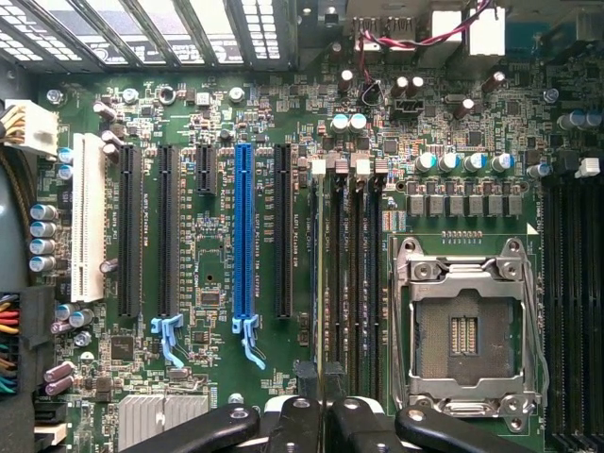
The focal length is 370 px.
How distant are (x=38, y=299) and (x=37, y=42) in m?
0.125

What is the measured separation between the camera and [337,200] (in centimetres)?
19.8

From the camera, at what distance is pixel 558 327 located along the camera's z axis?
196 millimetres

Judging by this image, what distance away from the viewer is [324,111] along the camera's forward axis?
202 millimetres

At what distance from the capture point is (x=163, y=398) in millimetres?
193

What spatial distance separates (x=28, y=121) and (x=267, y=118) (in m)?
0.118

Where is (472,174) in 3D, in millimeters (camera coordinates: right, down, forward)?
(93, -31, 200)

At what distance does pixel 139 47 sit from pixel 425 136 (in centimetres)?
15.4

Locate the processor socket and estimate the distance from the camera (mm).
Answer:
(466, 329), 195 mm

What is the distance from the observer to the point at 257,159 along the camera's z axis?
0.662 feet

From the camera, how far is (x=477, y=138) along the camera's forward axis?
201 millimetres

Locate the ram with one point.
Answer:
[318, 282]

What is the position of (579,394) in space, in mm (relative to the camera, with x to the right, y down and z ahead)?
(147, 86, 194)

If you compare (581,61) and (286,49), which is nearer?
(286,49)

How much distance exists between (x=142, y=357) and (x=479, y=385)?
17.9cm

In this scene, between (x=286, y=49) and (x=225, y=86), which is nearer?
(x=286, y=49)

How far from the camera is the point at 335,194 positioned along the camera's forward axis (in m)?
0.197

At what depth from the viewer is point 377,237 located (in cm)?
19.8
